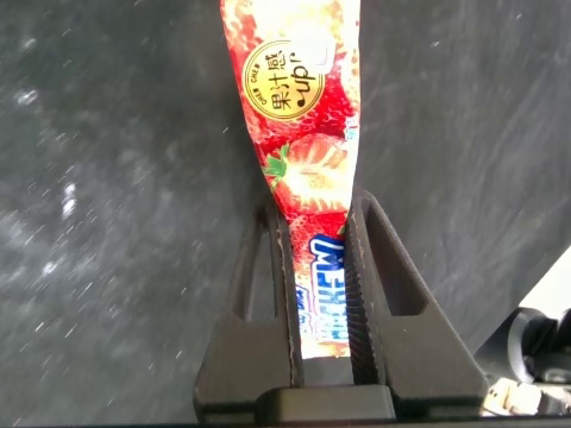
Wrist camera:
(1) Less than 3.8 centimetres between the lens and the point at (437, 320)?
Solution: No
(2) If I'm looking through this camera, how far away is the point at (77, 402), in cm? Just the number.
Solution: 15.6
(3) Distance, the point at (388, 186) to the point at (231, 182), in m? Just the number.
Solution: 0.109
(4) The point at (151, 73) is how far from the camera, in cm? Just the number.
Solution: 13.6
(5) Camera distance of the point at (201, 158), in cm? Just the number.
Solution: 15.7
